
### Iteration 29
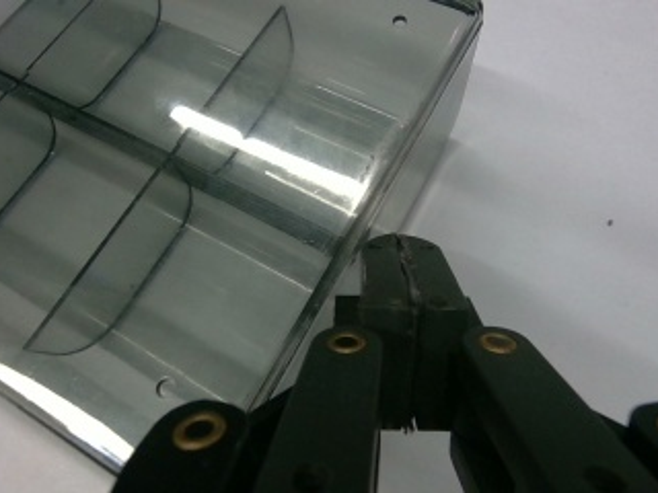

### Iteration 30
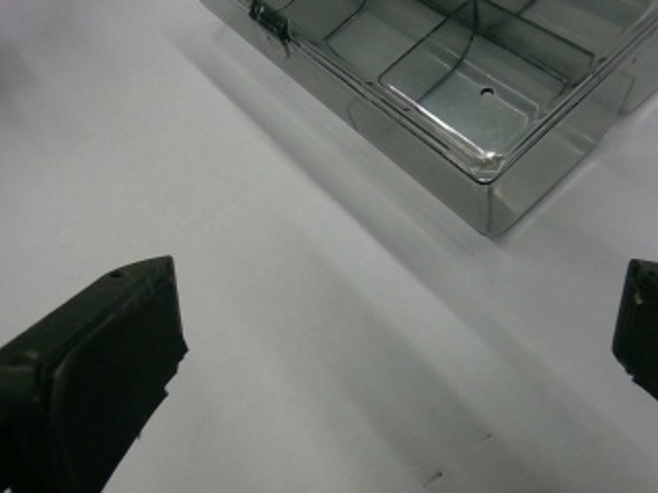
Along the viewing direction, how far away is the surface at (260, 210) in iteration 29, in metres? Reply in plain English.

The distance from the camera to the surface at (260, 210) in iteration 29 is 0.13 m.

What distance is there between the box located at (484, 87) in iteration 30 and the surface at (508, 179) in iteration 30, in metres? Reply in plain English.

The straight-line distance between the box located at (484, 87) in iteration 30 and the surface at (508, 179) in iteration 30 is 0.07 m.

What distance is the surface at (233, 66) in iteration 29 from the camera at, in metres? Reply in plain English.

As far as I can tell, the surface at (233, 66) in iteration 29 is 0.16 m from the camera.

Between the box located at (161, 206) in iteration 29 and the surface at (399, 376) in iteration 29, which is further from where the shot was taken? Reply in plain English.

Comparing how far the surface at (399, 376) in iteration 29 and the box located at (161, 206) in iteration 29 are from the camera, the farther is the box located at (161, 206) in iteration 29.

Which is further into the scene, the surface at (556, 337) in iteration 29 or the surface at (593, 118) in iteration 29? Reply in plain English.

Seen from the camera, of the surface at (556, 337) in iteration 29 and the surface at (593, 118) in iteration 29 the further one is the surface at (593, 118) in iteration 29.

